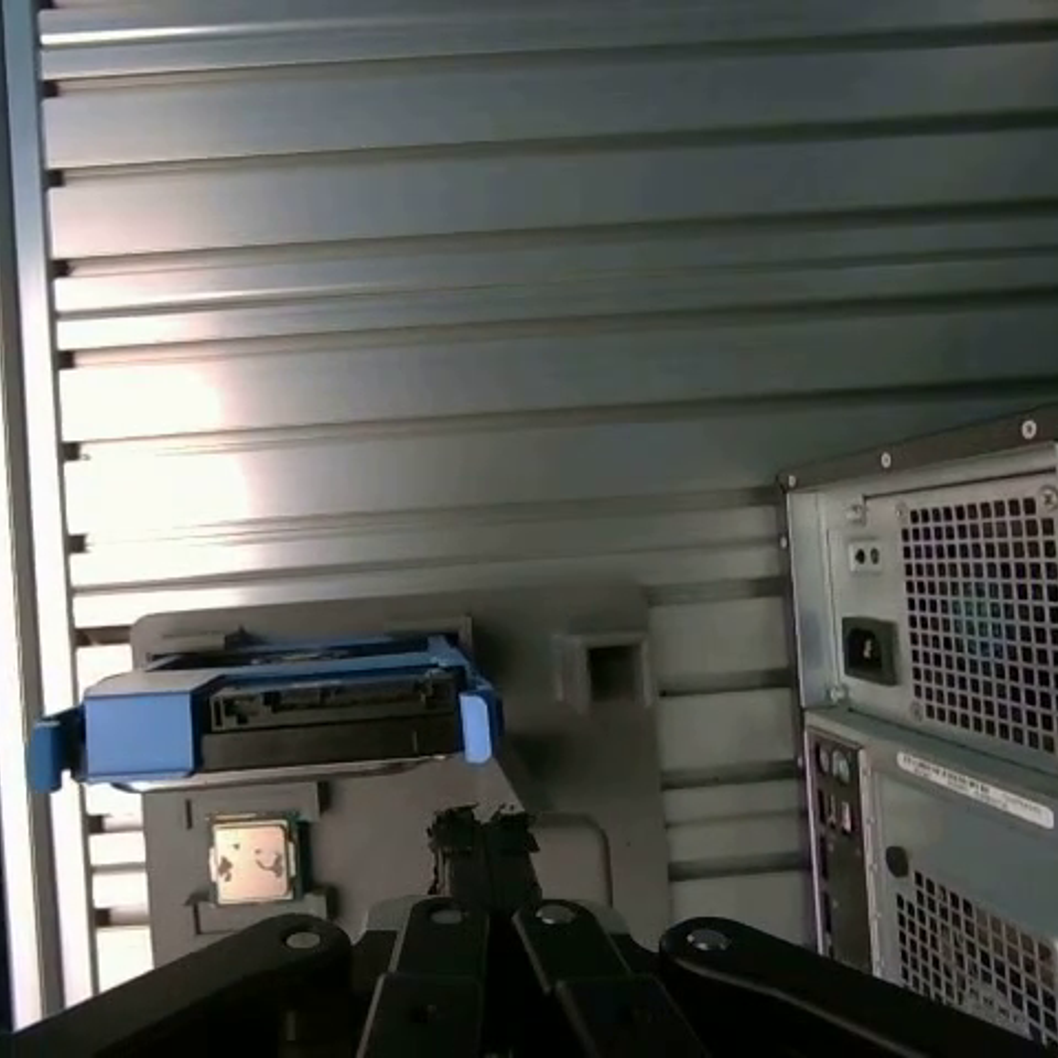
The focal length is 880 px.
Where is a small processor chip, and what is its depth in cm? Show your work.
Position in the image: (250, 862)
Edge pixels: (210, 861), (298, 856)
Span in pixels = √((298 − 210)² + (861 − 856)²) = 88 px
Real span ≈ 3.5 cm
Distance = focal length × real span / span in pixels = 880 × 3.5 / 88 = 35.0 cm
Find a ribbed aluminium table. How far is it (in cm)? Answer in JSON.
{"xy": [483, 331], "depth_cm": 37.4}
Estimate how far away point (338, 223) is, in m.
0.374
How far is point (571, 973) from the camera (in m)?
0.099
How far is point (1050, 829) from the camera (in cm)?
22.7
